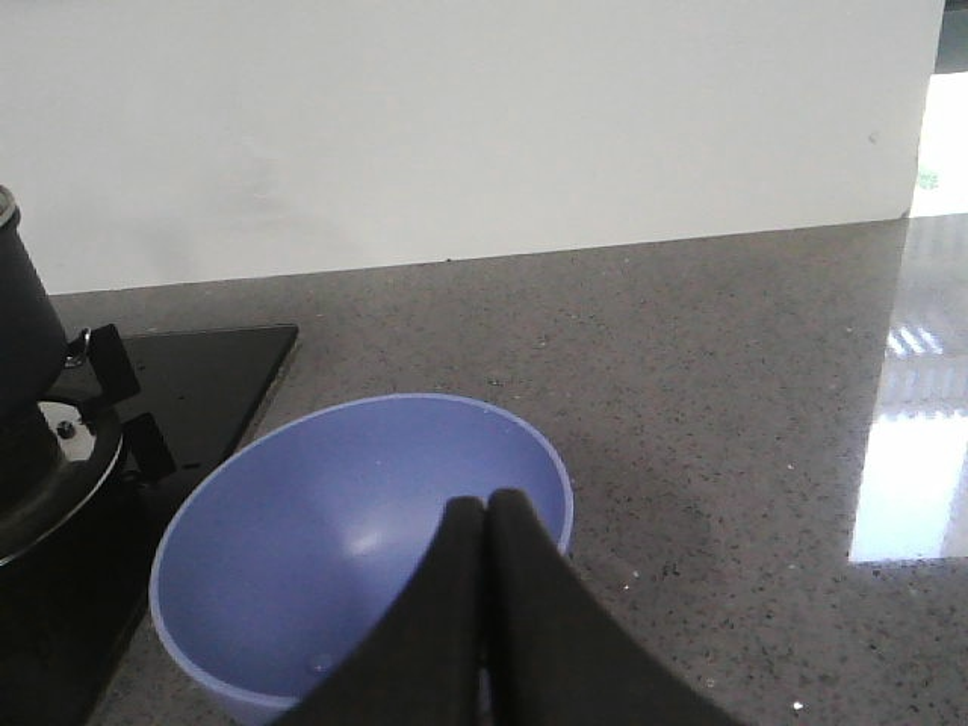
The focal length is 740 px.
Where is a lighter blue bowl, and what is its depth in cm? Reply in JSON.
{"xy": [300, 537], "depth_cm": 32.3}
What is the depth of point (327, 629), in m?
0.306
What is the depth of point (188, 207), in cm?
61.7
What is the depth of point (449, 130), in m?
0.580
